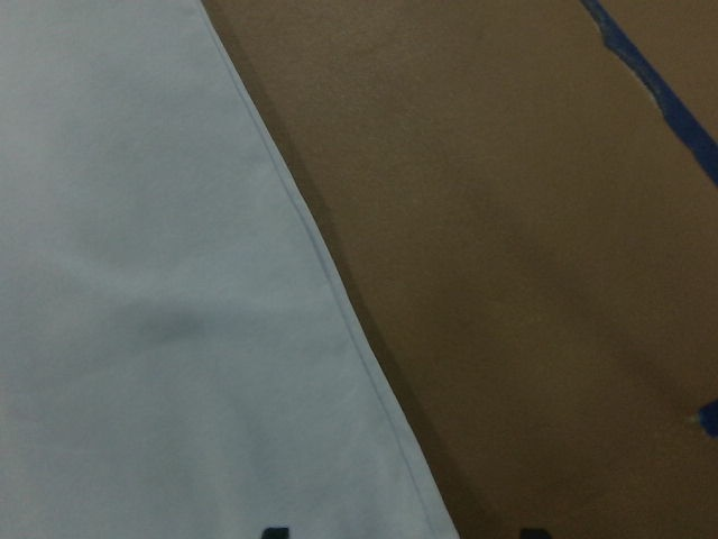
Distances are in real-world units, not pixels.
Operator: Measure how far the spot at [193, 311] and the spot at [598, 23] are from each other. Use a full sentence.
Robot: Taking depth into account, the spot at [193, 311] and the spot at [598, 23] are 20.9cm apart.
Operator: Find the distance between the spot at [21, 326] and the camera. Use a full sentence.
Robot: The distance between the lens and the spot at [21, 326] is 21.9cm.
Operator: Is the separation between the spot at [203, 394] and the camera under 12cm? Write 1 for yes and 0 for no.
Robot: 0
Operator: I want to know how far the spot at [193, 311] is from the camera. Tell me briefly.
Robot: From the lens, the spot at [193, 311] is about 21.0cm away.
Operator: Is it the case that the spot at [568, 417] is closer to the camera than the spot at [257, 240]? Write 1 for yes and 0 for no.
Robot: 1
